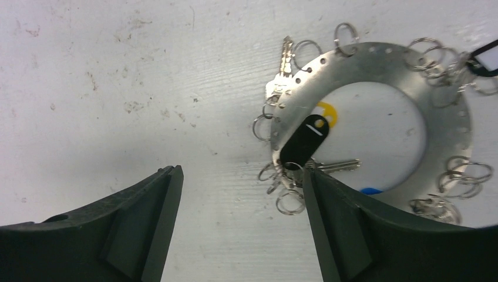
To fit around the black-tagged key at (310, 134), the fingers should spread 0.9 inches.
Measured end to end, the black-tagged key at (310, 134) is approximately 2.0 inches.
Between the silver key at (277, 85) and the black-tagged key at (310, 134), the distance is 1.9 inches.
